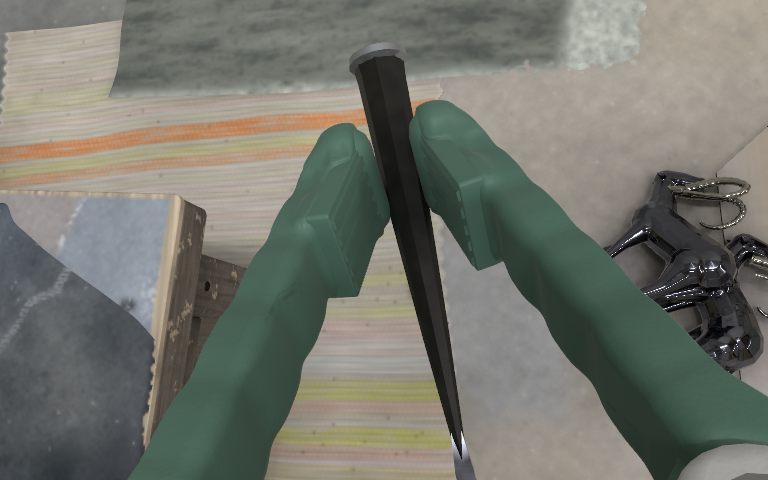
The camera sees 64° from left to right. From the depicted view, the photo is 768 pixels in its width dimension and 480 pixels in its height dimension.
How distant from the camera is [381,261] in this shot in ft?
2.061

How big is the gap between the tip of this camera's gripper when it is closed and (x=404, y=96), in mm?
20

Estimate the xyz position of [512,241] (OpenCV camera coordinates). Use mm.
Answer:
(26, 0, 123)

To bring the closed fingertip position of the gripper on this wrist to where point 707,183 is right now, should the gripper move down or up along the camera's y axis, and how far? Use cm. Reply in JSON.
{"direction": "up", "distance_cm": 2.9}

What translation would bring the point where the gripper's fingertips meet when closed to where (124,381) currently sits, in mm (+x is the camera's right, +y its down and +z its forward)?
(-143, 97, 153)

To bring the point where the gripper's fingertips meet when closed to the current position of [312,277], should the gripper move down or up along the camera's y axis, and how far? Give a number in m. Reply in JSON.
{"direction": "down", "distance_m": 0.030}

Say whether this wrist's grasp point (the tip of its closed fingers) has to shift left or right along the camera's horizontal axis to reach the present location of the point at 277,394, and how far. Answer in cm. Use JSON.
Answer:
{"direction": "left", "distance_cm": 2.5}

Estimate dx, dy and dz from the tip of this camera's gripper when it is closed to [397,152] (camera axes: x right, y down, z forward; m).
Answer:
(0.000, -0.003, -0.002)

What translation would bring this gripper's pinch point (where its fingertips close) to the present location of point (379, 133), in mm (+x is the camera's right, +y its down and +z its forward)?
(-5, -9, 0)

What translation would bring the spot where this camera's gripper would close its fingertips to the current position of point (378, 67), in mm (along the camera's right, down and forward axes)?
(-6, -28, 1)

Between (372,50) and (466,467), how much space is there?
118 millimetres

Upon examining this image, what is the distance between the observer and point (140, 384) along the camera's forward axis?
328 mm

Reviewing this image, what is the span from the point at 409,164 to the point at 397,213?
14 millimetres

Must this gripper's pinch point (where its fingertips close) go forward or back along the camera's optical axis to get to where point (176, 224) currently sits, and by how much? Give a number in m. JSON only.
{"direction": "forward", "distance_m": 0.166}

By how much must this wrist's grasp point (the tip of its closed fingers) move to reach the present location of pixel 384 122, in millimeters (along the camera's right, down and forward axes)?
(-4, -12, -1)

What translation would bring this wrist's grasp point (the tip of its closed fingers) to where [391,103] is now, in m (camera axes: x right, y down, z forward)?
(-0.002, -0.017, 0.000)

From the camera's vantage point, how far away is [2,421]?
33.7 centimetres

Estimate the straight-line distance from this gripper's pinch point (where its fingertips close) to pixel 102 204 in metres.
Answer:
0.240

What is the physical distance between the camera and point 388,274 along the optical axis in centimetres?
62.5
